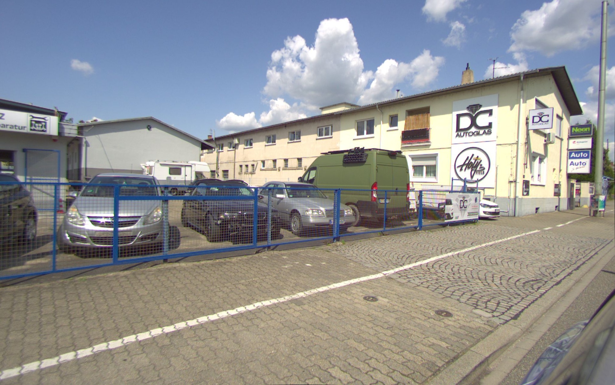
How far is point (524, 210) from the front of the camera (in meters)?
16.6

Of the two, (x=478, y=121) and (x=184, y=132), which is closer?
(x=478, y=121)

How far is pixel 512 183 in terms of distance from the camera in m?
17.1

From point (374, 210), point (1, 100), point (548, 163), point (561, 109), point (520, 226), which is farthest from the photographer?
point (1, 100)

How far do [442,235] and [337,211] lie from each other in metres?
3.65

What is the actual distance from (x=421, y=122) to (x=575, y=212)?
36.7 ft

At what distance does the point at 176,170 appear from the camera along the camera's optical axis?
1039 inches

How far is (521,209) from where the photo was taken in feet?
54.9

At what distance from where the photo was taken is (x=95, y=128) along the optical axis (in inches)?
1127

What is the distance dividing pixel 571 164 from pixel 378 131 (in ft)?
46.9

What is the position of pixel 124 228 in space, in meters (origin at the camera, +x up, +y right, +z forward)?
(-0.64, -3.05, 5.41)

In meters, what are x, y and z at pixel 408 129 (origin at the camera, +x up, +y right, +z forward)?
(3.88, 7.13, 21.55)

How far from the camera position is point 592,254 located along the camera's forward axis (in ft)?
24.4

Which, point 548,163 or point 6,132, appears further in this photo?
point 548,163

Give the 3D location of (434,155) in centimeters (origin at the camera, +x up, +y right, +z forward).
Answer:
(208, 848, 2061)

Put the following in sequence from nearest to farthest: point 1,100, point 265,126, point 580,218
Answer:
point 580,218 → point 265,126 → point 1,100

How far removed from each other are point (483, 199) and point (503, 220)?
1.24 m

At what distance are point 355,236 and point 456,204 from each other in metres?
5.35

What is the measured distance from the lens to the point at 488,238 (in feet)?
29.4

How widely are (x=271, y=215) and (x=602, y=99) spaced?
72.3 ft

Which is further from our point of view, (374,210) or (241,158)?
(241,158)

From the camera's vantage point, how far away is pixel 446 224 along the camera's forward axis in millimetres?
12075

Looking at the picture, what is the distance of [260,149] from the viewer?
118 feet
